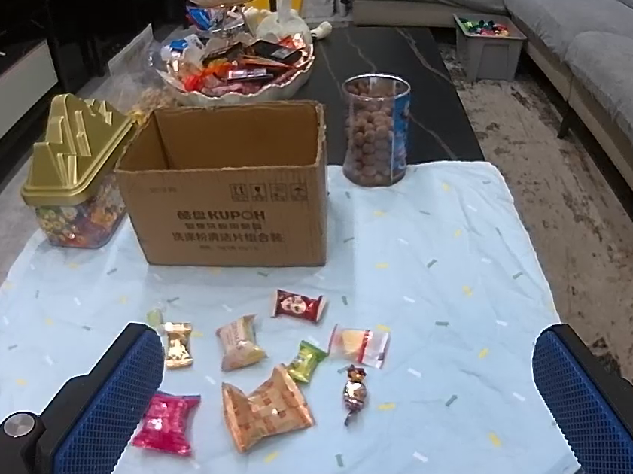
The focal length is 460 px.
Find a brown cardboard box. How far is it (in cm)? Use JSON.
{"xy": [218, 186], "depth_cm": 47.7}
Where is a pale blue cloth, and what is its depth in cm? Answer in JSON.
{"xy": [456, 448], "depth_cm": 36.8}
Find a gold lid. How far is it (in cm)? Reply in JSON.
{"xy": [84, 132], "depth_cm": 56.8}
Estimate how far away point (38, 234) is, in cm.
60.4
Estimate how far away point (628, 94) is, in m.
1.002
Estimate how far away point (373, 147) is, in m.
0.650
